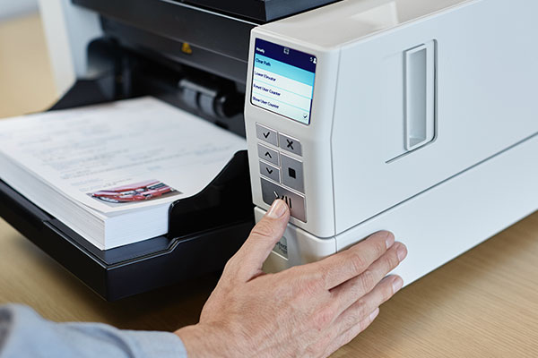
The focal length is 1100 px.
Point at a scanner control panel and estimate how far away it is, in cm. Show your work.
Pixel: (282, 169)
Opposite edges: (267, 127), (299, 219)
Span in pixels = √((299 - 267)² + (219 - 127)²) = 97 px
Physical span ≈ 8.0 cm
Distance = focal length · physical span / span in pixels = 1100 · 8.0 / 97 = 90.7 cm
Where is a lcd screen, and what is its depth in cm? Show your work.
Pixel: (283, 80)
Opposite edges: (260, 38), (305, 123)
Span in pixels = √((305 - 260)² + (123 - 38)²) = 96 px
Physical span ≈ 7.6 cm
Distance = focal length · physical span / span in pixels = 1100 · 7.6 / 96 = 87.1 cm
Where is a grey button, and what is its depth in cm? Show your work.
Pixel: (286, 197)
Opposite edges: (261, 180), (306, 212)
Span in pixels = √((306 - 261)² + (212 - 180)²) = 55 px
Physical span ≈ 4.5 cm
Distance = focal length · physical span / span in pixels = 1100 · 4.5 / 55 = 90.0 cm
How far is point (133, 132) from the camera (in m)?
1.120
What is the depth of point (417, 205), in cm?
93.7
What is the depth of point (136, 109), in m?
1.199
